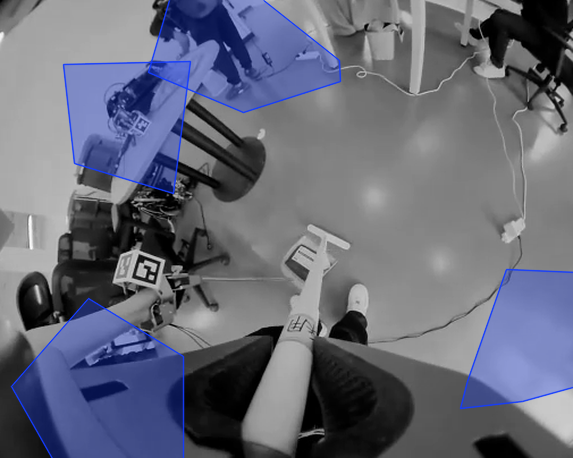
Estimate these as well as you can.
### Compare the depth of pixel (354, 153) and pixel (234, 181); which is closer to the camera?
pixel (354, 153)

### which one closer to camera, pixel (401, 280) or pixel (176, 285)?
pixel (176, 285)

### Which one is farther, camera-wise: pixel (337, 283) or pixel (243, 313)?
pixel (243, 313)

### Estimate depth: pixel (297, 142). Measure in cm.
119.7 centimetres

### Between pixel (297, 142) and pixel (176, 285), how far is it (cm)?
118.8 centimetres

